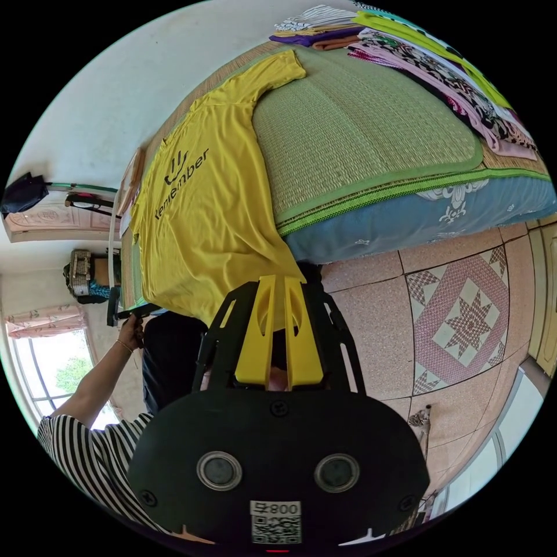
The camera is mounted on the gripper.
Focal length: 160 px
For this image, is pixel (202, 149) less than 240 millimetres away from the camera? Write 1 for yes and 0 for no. 0
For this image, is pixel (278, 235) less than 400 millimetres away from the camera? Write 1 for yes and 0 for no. 1
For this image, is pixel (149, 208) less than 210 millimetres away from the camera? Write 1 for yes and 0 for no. 0
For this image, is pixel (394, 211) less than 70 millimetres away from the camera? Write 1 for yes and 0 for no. 0
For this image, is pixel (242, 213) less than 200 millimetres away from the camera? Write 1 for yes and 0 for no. 0
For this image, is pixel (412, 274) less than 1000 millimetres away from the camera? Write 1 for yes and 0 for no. 1
